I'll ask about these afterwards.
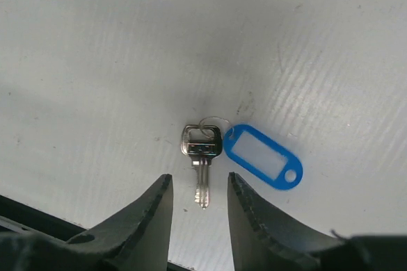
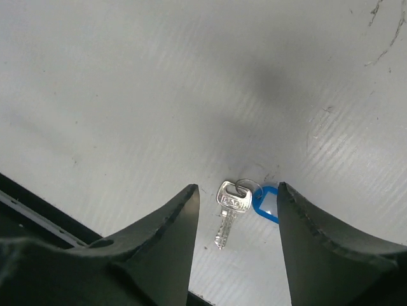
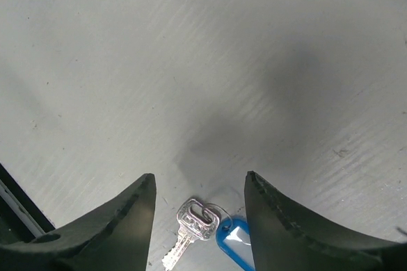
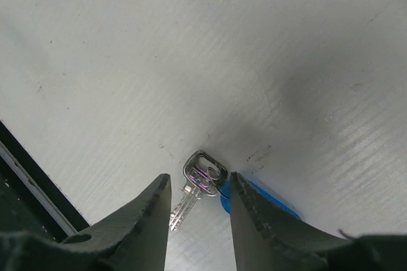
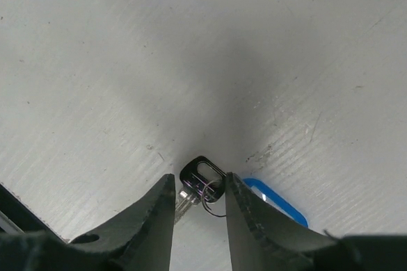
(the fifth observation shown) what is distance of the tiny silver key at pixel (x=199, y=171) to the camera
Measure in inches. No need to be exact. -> ~6 inches
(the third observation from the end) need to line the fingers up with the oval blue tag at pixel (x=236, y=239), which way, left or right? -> Right
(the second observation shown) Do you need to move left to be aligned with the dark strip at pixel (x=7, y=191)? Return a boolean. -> True
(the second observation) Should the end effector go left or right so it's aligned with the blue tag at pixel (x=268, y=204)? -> Right
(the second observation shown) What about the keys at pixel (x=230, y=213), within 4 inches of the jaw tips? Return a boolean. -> True
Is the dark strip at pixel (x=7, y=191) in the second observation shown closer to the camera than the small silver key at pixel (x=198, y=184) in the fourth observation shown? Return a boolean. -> False
